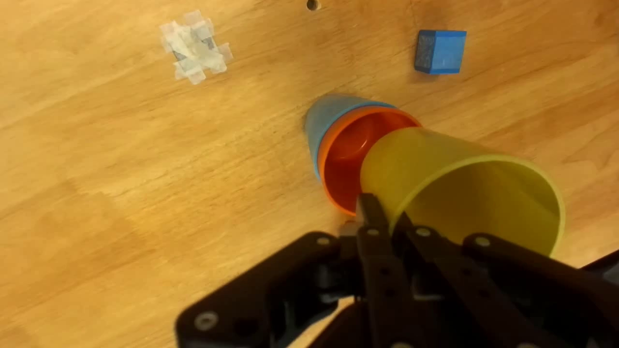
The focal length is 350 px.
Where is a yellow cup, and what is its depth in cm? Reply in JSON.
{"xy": [467, 190], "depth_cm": 20.2}
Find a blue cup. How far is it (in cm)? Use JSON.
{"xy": [330, 108], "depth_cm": 27.5}
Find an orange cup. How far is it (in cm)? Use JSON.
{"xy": [349, 149], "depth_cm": 31.9}
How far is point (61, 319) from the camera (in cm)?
35.3
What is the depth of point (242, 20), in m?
0.277
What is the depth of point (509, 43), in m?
0.335
